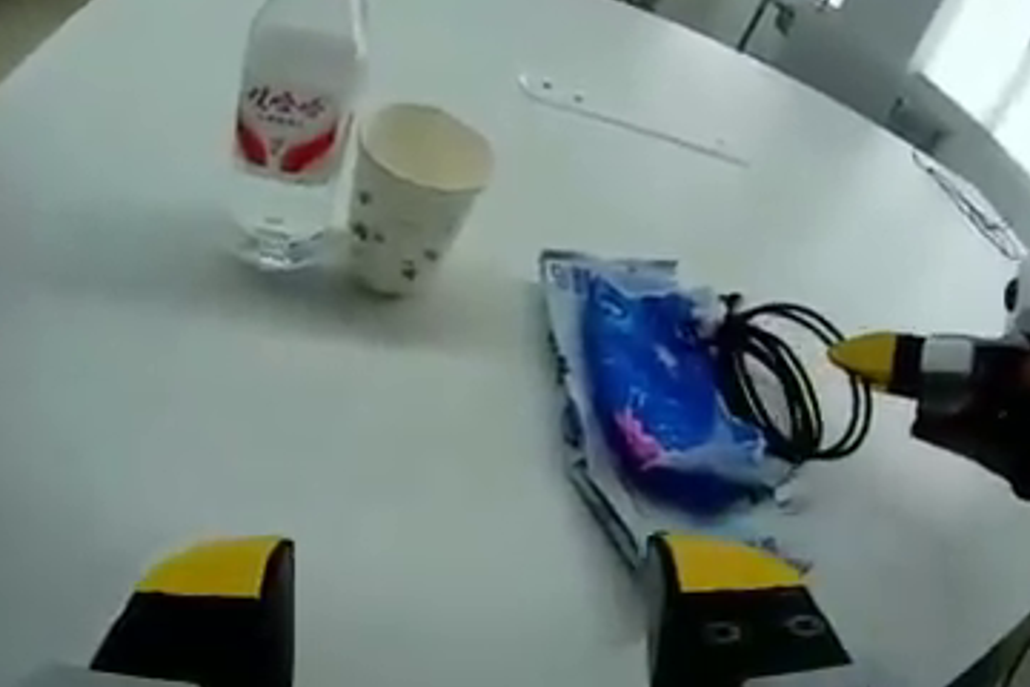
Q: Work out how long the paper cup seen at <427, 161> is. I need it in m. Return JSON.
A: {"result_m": 0.096}
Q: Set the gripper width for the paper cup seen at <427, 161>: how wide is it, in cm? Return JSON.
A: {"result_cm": 5.6}
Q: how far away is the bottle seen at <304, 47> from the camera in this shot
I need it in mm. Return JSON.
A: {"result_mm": 222}
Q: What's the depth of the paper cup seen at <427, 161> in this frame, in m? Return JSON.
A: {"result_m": 0.290}
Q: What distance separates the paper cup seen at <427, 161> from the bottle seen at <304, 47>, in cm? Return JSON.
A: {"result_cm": 8.9}
